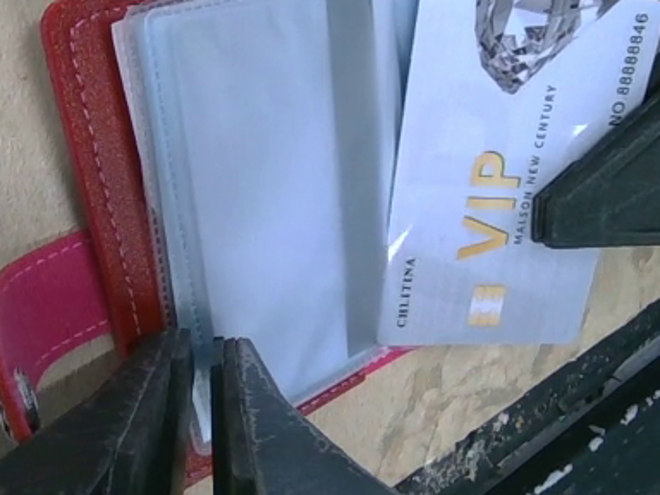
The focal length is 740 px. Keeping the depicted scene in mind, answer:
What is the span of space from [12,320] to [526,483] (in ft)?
0.610

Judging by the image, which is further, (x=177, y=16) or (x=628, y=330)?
(x=628, y=330)

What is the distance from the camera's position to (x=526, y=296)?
190mm

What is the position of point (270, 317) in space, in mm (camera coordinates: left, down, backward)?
(13, 15, -159)

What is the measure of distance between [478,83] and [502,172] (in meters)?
0.022

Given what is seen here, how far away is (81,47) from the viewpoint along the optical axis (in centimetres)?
12.0

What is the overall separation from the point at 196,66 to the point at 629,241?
4.29 inches

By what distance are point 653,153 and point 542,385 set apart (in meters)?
0.101

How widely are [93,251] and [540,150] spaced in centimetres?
10.3

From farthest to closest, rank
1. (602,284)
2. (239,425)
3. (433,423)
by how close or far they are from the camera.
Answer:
1. (602,284)
2. (433,423)
3. (239,425)

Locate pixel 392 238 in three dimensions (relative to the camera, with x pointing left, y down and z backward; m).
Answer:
(-0.014, -0.002, -0.176)

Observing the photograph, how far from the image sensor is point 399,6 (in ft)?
0.527

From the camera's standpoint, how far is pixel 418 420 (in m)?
0.210

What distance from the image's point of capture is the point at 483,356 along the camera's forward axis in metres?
0.223

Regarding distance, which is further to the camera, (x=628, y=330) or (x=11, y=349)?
(x=628, y=330)

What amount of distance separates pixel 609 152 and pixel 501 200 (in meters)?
0.025

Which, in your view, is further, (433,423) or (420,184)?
(433,423)

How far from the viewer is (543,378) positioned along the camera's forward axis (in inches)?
9.71

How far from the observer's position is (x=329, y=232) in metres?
0.163

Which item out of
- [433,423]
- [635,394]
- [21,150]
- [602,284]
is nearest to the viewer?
[21,150]

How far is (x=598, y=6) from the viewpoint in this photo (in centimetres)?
16.3

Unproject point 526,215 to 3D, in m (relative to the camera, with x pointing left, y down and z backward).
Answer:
(-0.046, -0.008, -0.181)

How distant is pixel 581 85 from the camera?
0.557 ft
